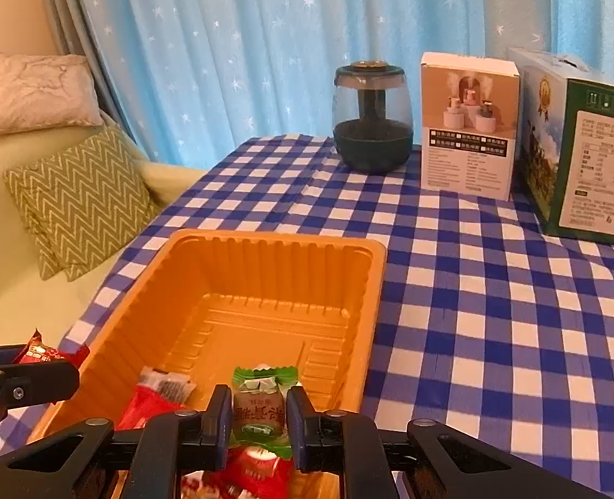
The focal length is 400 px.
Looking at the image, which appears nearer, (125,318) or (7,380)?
(7,380)

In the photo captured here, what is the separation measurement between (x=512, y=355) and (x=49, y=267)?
1.224 metres

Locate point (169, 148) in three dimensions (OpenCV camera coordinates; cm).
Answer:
(-46.6, -35.8, 131.6)

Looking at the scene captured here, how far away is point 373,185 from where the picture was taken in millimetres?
591

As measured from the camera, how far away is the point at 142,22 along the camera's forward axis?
1041 millimetres

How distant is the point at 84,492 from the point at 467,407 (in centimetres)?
29.5

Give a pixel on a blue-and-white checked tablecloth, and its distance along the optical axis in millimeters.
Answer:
(529, 331), 339 millimeters

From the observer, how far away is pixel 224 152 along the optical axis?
123.3cm

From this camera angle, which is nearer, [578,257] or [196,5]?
[578,257]

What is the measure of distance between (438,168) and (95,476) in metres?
0.561

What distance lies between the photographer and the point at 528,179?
0.524 m

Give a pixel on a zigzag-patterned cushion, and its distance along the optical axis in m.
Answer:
[82,201], 1.062 m

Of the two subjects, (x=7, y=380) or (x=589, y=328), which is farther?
(x=589, y=328)

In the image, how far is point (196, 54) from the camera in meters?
1.067

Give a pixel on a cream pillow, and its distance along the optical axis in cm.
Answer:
[36,94], 102.8 cm

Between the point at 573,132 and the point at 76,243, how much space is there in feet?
3.921

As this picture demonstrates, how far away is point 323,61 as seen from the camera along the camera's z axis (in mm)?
873

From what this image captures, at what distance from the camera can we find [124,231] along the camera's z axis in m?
1.144

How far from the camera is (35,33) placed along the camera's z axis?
116.2cm

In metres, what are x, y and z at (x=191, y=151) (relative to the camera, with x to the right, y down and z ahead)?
(-0.380, -0.339, 1.299)

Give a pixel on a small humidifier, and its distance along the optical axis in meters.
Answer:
[373,118], 0.602 meters
